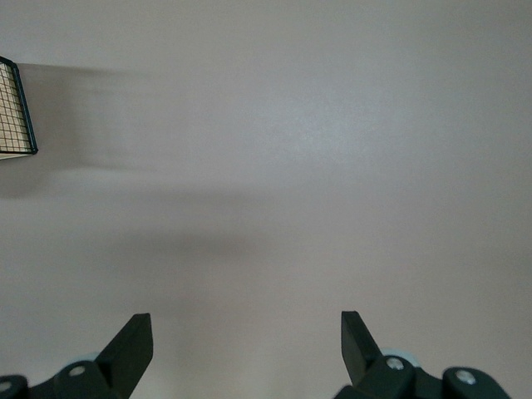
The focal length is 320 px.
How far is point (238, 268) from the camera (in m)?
0.596
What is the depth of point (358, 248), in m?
0.589
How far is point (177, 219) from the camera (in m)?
0.584
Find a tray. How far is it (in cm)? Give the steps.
Pixel: (17, 108)
Edge pixels: (18, 69), (18, 156)
Size in pixels = 156 − 69 = 87 px
Actual size ≈ 15.4 cm
Distance = focal length × actual size ÷ size in pixels = 320 × 15.4 ÷ 87 = 56.6 cm
